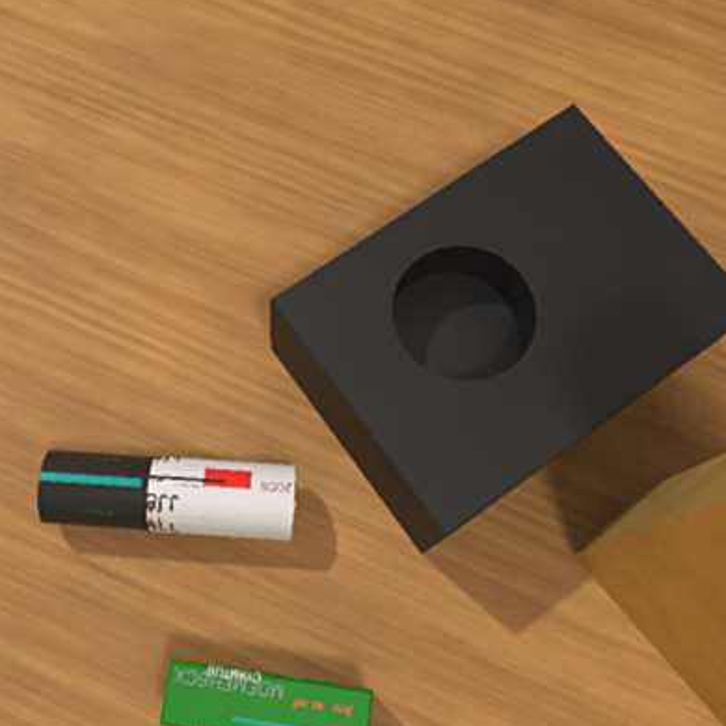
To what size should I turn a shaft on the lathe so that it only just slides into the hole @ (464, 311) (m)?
approx. 0.04 m
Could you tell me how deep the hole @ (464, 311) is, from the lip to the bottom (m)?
approx. 0.02 m
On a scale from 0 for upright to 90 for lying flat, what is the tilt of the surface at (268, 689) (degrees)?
approx. 90°
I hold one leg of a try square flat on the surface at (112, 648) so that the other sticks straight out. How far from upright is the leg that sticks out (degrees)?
approx. 0°
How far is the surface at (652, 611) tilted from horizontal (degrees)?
approx. 90°
